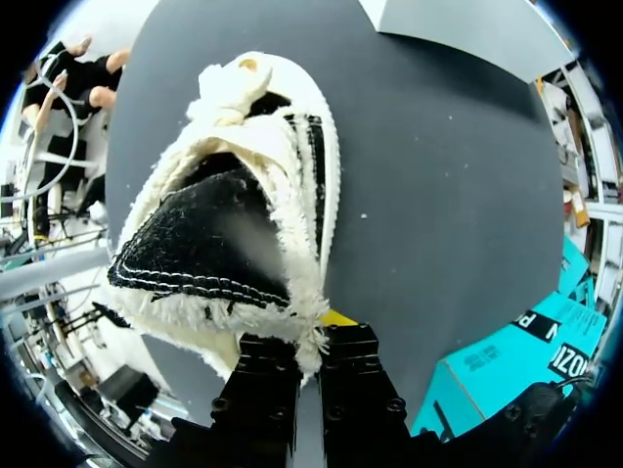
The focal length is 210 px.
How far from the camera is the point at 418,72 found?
0.439ft

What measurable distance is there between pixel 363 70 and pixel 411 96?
0.05 m

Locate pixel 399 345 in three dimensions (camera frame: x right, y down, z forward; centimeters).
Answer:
(8.4, 10.6, 16.5)

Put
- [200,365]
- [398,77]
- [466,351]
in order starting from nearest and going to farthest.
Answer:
[398,77]
[466,351]
[200,365]

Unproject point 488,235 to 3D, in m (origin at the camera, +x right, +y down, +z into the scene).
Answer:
(0.175, 0.002, 0.149)

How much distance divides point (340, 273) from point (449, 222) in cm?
10.4

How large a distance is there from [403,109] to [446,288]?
6.43 inches

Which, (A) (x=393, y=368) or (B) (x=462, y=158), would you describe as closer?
(B) (x=462, y=158)

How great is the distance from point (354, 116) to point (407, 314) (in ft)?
0.57

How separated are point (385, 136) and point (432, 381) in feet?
0.88

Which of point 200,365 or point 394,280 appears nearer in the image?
point 394,280

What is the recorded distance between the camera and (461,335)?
0.16m

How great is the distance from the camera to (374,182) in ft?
0.49

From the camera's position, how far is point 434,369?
168mm

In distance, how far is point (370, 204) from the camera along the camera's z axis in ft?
0.50

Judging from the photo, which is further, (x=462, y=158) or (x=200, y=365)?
(x=200, y=365)

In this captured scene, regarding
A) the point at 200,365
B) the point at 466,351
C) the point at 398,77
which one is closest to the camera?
the point at 398,77

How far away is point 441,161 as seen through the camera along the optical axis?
0.14m

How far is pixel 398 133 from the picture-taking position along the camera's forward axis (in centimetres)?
14.4

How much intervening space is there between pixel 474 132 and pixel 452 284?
151 mm

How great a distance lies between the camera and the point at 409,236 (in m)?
0.15

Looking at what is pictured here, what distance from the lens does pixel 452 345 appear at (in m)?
0.16

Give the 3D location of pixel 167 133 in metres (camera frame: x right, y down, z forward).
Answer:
(-0.142, -0.098, 0.150)
